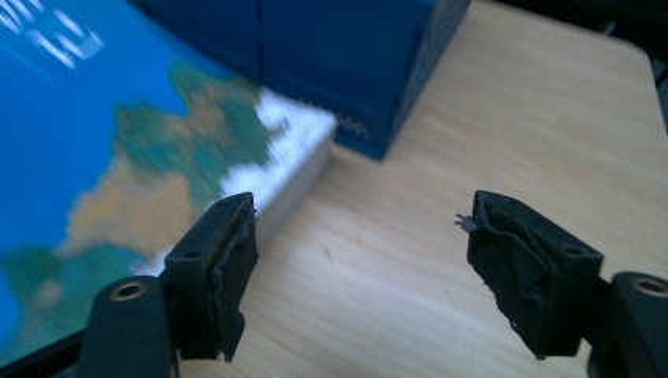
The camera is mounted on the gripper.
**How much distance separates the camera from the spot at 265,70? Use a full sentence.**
The spot at 265,70 lies at roughly 205 millimetres from the camera.

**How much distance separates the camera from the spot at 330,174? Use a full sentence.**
The spot at 330,174 lies at roughly 200 millimetres from the camera.

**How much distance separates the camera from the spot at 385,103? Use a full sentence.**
The spot at 385,103 lies at roughly 184 millimetres from the camera.

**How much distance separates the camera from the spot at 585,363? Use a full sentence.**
The spot at 585,363 lies at roughly 143 millimetres from the camera.

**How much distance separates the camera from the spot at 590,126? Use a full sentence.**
The spot at 590,126 lies at roughly 262 millimetres from the camera.

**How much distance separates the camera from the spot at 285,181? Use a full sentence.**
The spot at 285,181 lies at roughly 146 millimetres from the camera.

